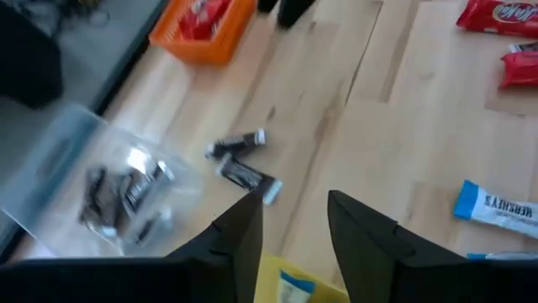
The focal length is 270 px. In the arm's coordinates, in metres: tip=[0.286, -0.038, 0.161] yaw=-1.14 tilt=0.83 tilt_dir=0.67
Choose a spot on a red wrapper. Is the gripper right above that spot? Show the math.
Red wrapper: at (519, 61)
Where the gripper would land: (327, 251)
Gap right in the image ≈ 0.198 m
Gap up in the image ≈ 0.161 m
Image right, in the arm's axes = (cos(yaw), sin(yaw)) = (cos(-1.14), sin(-1.14)) = (0.418, -0.909)
Image up, in the arm's axes = (-sin(yaw), cos(yaw)) = (0.909, 0.418)
Move = gap right · image right + gap up · image up = 0.198 · (0.418, -0.909) + 0.161 · (0.909, 0.418) = (0.229, -0.113) m
Goal = tip + move = (0.286, -0.038) + (0.229, -0.113) = (0.515, -0.151) m
Distance to move = √(0.229² + (-0.113)²) = 0.255 m
Lined up (within 0.02 m)? 0.255 ≥ 0.02, so no
